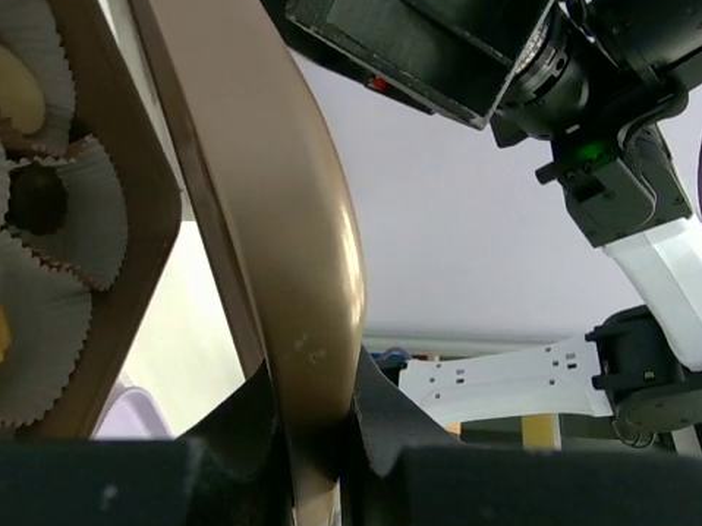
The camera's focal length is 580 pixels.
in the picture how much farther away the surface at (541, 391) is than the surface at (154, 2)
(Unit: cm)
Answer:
46.3 centimetres
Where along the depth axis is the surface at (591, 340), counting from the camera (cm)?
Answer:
52.6 centimetres
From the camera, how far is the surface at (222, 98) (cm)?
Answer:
6.4 centimetres
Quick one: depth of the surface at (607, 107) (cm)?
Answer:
30.7 centimetres
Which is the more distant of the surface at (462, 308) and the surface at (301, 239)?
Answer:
the surface at (462, 308)
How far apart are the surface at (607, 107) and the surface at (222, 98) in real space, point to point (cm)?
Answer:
29.3 centimetres
